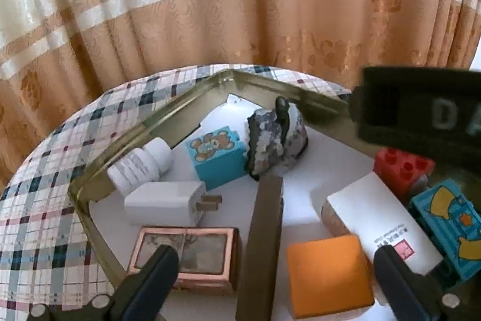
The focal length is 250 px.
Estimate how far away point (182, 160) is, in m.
0.228
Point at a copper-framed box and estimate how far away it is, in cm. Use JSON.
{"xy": [187, 259], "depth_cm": 14.4}
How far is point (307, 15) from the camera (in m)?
0.445
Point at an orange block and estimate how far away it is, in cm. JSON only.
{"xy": [328, 276], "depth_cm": 11.4}
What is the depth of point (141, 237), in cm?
15.4
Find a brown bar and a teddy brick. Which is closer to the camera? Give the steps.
Brown bar: pixel (262, 255), depth ≈ 13.9 cm
Teddy brick: pixel (216, 158), depth ≈ 18.3 cm
Depths: 13.9 < 18.3
Closer to the camera: brown bar
